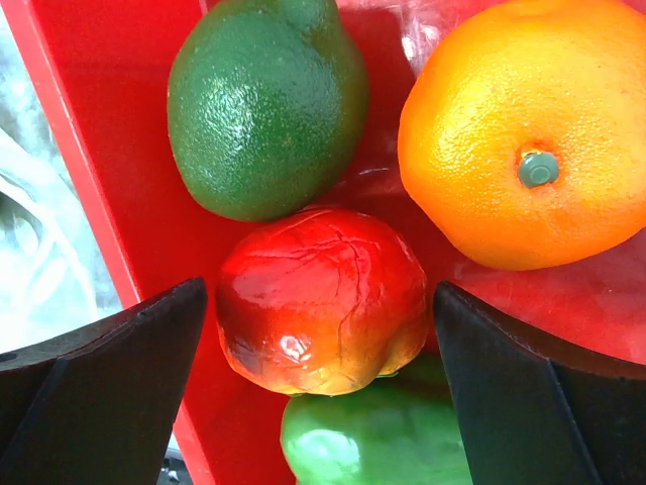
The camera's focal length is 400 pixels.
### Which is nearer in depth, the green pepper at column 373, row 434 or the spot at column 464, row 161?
the spot at column 464, row 161

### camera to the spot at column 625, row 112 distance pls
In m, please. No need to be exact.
0.09 m

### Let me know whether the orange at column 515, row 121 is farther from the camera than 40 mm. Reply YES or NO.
YES

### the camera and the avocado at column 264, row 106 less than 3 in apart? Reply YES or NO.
NO

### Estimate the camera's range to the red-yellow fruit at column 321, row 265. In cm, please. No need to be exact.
13 cm

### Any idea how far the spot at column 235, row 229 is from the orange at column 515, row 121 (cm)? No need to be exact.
13 cm

